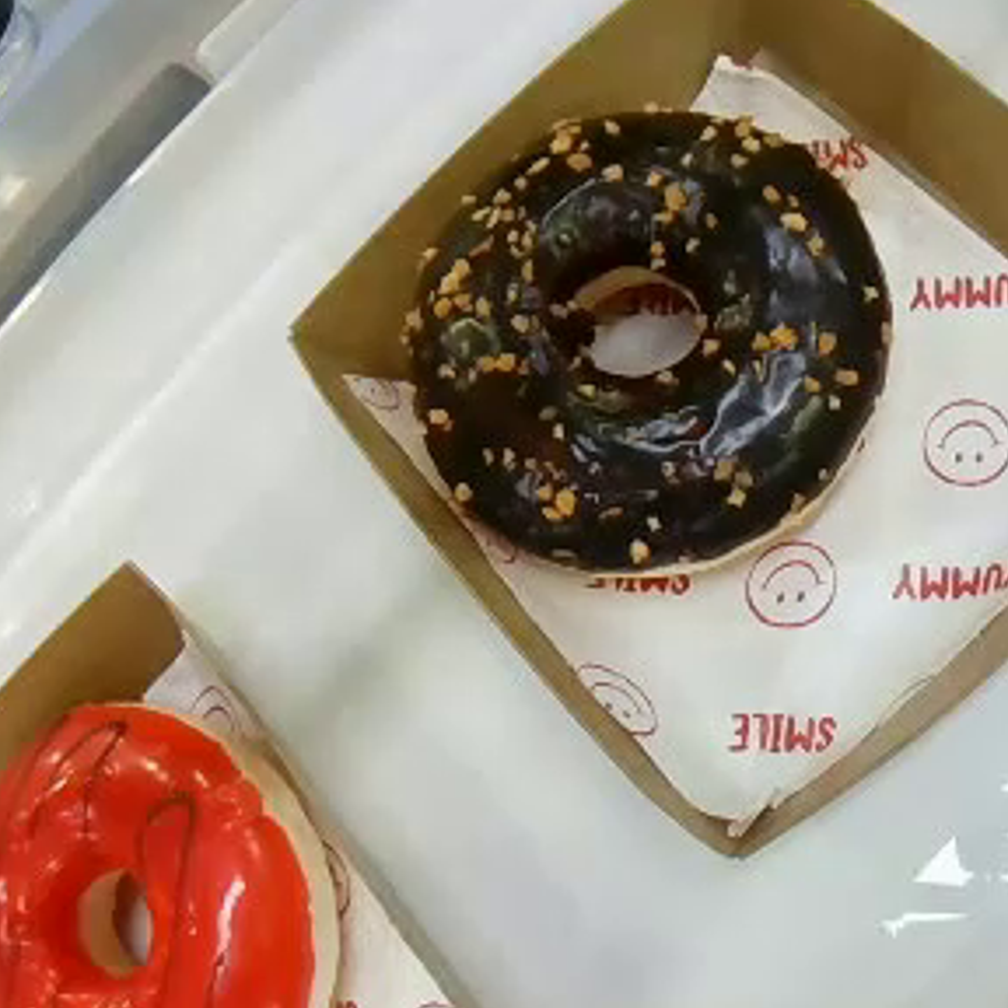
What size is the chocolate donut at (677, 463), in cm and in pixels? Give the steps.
Physical size ≈ 8.8 cm
Opposite edges: (413, 365), (886, 313)
Size in the image = sqrt((886 - 413)^2 + (365 - 313)^2) = 476 px
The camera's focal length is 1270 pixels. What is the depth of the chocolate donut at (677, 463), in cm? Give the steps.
Depth = focal length * physical size / size in the image = 1270 * 8.8 / 476 = 23.5 cm
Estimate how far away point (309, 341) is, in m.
0.24
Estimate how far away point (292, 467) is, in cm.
26.7
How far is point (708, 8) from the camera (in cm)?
24.0
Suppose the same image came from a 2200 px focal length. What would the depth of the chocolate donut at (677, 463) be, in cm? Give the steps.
Depth = focal length * physical size / size in the image = 2200 * 8.8 / 476 = 40.7 cm
